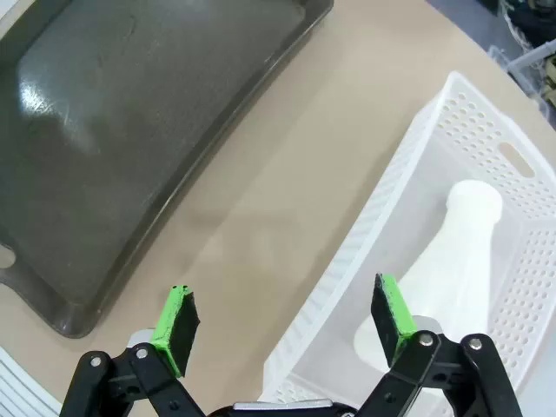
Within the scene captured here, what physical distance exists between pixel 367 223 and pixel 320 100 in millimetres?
124

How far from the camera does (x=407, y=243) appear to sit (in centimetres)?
26.7

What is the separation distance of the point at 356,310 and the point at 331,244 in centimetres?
6.2

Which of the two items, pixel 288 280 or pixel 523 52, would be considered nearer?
pixel 288 280

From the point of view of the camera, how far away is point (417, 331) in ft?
0.312

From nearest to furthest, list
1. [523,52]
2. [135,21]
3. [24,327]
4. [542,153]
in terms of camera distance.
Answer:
[24,327]
[135,21]
[542,153]
[523,52]

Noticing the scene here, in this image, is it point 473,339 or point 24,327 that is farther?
point 24,327

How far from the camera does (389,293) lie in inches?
4.64

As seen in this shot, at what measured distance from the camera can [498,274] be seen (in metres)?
0.280

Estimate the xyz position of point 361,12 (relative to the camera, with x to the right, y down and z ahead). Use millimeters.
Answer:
(89, -220, 285)

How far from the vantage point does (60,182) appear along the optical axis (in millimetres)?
225

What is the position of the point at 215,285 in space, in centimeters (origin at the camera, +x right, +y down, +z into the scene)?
(-5.0, 5.5, 24.3)

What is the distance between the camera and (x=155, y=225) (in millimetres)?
240

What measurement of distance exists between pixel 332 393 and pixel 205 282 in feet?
0.486

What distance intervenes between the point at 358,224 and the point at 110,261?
200 millimetres

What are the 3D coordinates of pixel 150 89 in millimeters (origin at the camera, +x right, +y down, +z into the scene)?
(-111, -109, 243)

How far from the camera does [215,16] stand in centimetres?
25.7

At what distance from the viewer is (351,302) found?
0.841ft

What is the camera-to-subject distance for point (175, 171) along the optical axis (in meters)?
0.239

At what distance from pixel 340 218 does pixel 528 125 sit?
30.3 centimetres

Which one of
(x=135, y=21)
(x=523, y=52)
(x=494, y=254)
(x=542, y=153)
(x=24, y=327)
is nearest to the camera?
(x=24, y=327)

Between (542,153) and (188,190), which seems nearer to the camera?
(188,190)

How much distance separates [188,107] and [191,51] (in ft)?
0.188
